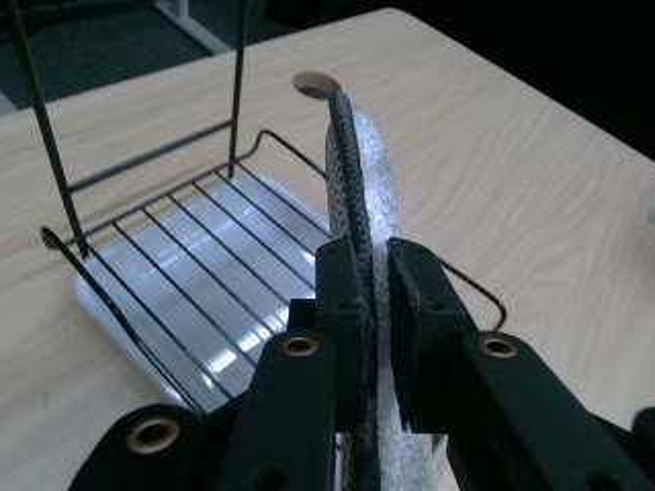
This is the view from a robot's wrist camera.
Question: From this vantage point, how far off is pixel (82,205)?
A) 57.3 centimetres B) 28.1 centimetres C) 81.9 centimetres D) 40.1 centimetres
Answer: B

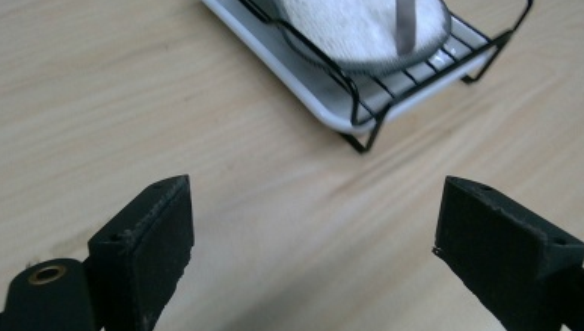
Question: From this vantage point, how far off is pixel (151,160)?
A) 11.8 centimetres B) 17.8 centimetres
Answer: B

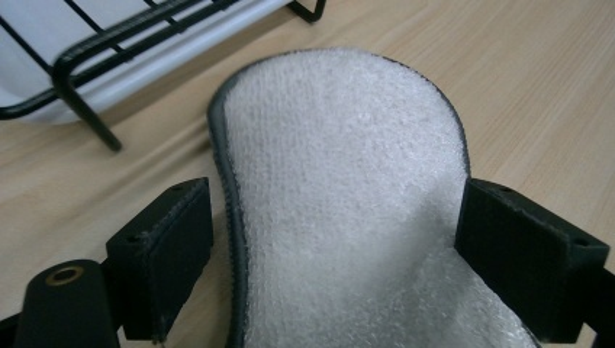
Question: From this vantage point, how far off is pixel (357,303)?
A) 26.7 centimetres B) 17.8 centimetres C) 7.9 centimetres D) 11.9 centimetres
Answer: C

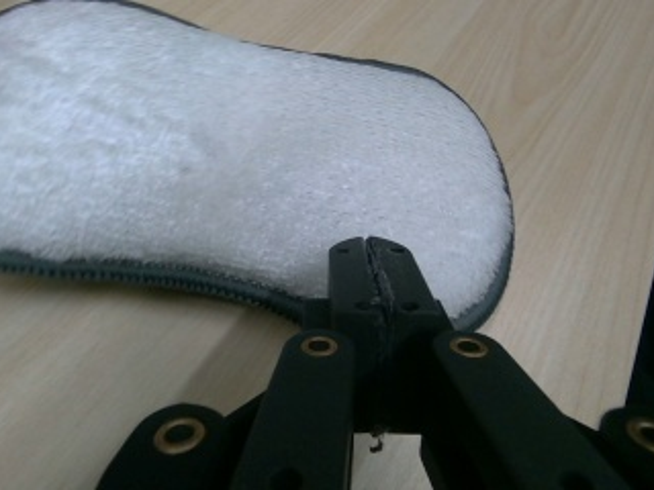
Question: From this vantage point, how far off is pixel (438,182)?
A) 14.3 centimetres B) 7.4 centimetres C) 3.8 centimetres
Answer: A

